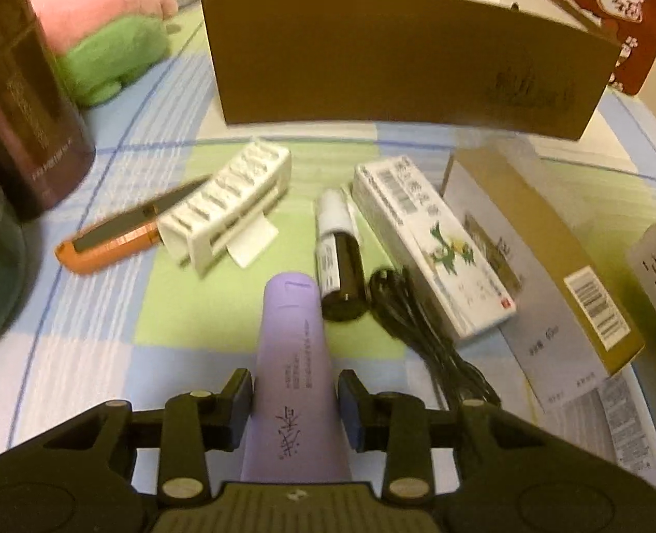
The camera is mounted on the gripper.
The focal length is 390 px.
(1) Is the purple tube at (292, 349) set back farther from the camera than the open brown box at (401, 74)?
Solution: no
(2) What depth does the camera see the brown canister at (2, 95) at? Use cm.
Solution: 16.5 centimeters
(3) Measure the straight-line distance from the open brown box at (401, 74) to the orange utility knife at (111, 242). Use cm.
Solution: 23.8 centimeters
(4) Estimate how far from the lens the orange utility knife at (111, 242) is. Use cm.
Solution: 21.1 centimeters
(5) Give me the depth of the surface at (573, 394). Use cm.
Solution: 15.6 centimeters
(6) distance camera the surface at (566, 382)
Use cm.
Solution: 16.0 centimeters
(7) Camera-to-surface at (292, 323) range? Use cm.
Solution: 15.5 centimeters
